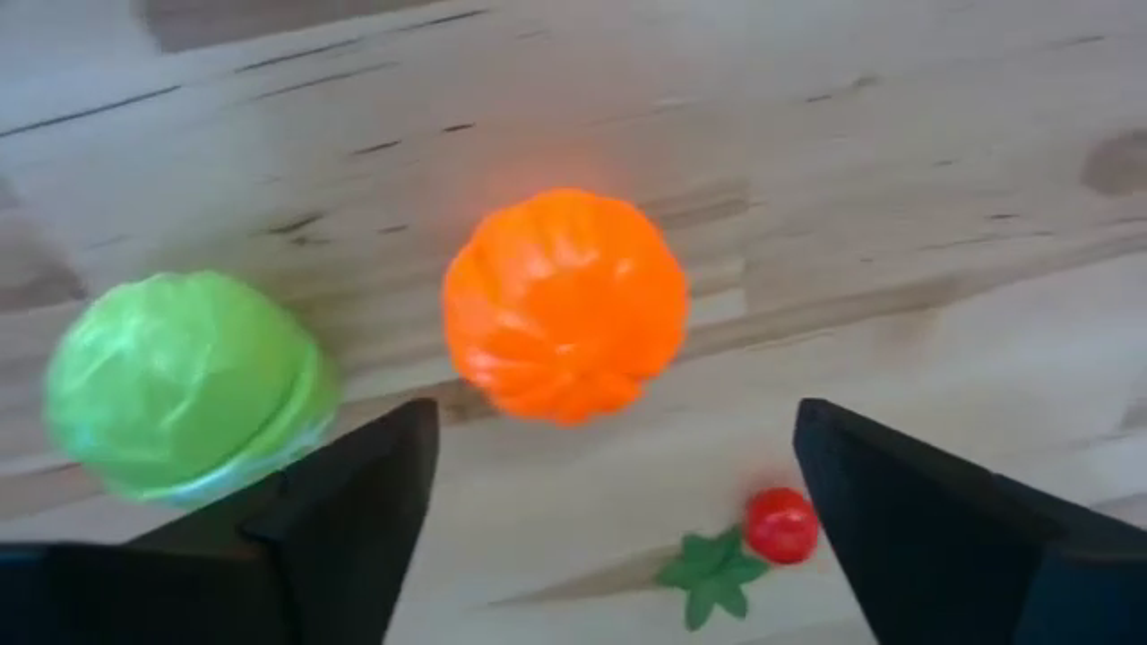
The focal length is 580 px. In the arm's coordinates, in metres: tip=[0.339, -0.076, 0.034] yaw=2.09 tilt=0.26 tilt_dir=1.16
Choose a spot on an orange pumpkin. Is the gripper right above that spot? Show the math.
Orange pumpkin: at (565, 305)
Going straight down, the gripper lands at: (619, 393)
Error right in the picture ≈ -0.010 m
Error up in the picture ≈ 0.021 m
Picture right, in the arm's axes = (cos(yaw), sin(yaw)) = (cos(2.09), sin(2.09)) = (-0.496, 0.868)
Picture up, in the arm's axes = (-sin(yaw), cos(yaw)) = (-0.868, -0.496)
Move = error right × picture right + error up × picture up = -0.010 × (-0.496, 0.868) + 0.021 × (-0.868, -0.496) = (-0.013, -0.019) m
Target = tip + move = (0.339, -0.076) + (-0.013, -0.019) = (0.326, -0.095) m
Distance to move = √((-0.013)² + (-0.019)²) = 0.023 m
Lined up (within 0.02 m)? 0.023 ≥ 0.02, so no
